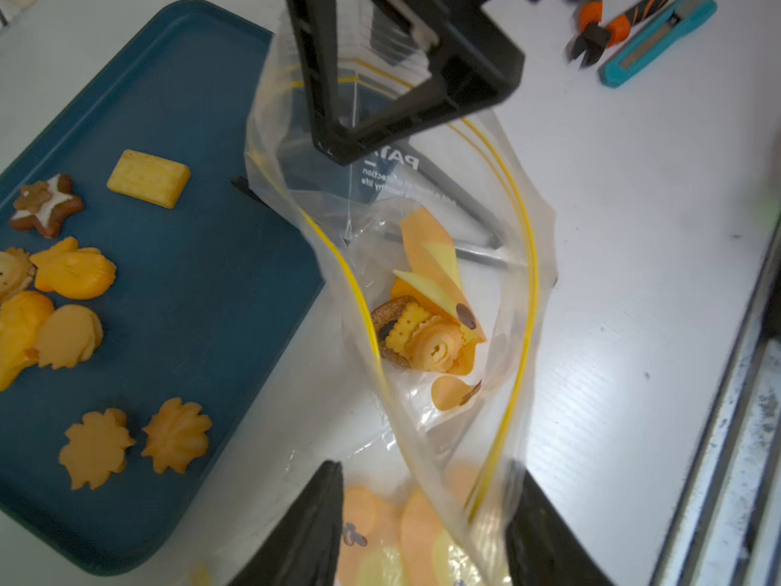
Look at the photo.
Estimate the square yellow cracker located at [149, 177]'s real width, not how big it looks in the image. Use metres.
0.034

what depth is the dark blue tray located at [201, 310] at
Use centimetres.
24.1

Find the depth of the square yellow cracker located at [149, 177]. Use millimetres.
256

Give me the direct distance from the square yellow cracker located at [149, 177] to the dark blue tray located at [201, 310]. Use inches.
4.3

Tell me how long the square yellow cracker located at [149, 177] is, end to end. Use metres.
0.056

